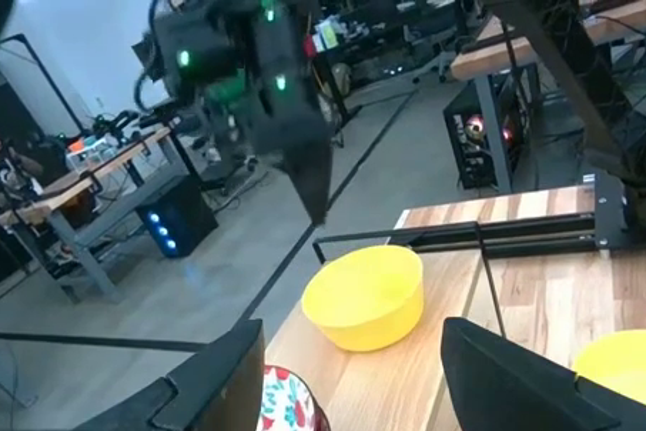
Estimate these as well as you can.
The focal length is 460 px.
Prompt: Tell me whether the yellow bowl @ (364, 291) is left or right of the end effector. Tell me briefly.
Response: The side of the gripper that the yellow bowl @ (364, 291) is on is the right.

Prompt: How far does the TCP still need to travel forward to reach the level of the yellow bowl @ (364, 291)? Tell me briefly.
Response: Looking down the gripper's axis, the fingertips are behind the yellow bowl @ (364, 291) by 30.9 centimeters.

